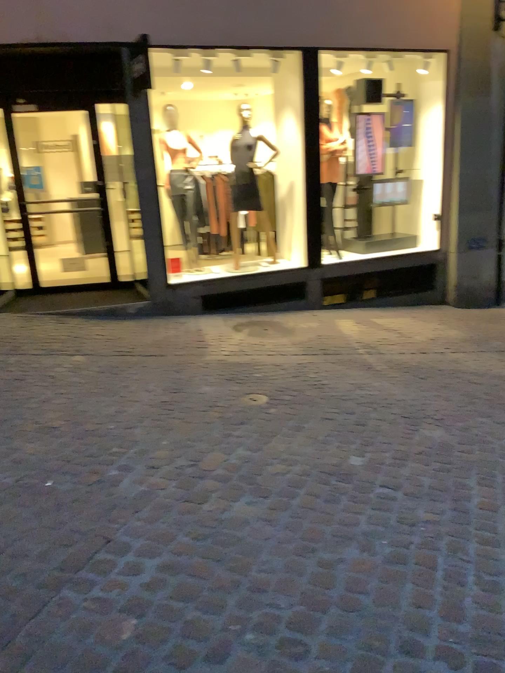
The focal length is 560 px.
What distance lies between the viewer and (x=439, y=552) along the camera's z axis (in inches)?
82.0

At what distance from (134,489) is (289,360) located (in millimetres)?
2441

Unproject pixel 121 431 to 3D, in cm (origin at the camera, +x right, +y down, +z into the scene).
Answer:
(-73, 57, 313)

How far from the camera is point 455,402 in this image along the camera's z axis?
374 centimetres

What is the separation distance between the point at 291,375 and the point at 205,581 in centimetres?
248

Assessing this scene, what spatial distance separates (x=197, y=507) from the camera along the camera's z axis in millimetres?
2359

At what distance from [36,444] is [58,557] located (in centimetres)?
105

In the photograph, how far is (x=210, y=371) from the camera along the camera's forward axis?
172 inches

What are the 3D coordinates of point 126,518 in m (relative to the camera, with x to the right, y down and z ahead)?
(-0.51, 0.77, 2.27)

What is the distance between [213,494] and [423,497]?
0.94 meters

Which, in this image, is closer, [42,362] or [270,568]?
[270,568]

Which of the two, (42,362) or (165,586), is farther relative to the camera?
(42,362)

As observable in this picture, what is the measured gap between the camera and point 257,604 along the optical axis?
70.4 inches

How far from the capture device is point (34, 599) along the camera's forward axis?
1818 mm

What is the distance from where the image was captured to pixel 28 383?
3.95m

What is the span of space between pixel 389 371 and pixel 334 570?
2756 millimetres

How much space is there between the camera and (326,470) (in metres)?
2.72

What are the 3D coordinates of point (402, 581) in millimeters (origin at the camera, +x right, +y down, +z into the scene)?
(520, 868, 1919)

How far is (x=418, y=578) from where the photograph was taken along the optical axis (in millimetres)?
1937

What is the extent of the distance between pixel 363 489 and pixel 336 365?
7.05 ft
